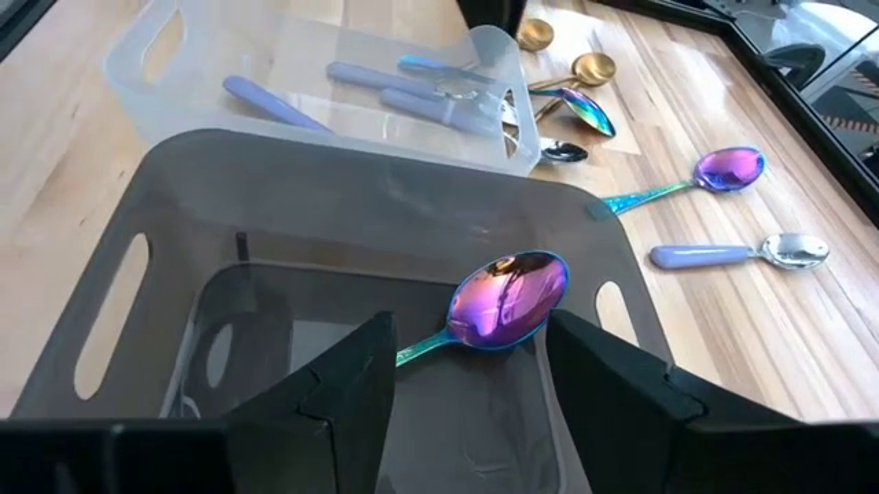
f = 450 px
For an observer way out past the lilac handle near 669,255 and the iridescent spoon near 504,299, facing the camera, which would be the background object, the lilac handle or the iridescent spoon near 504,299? the iridescent spoon
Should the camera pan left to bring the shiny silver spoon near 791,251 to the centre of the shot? no
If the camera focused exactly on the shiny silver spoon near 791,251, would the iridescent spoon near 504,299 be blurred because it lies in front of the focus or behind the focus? in front of the focus
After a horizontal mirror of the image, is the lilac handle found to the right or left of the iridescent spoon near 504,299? left
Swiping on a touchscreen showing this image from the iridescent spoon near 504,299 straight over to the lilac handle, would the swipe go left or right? right
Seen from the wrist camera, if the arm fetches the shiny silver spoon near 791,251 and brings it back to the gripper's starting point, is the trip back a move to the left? yes
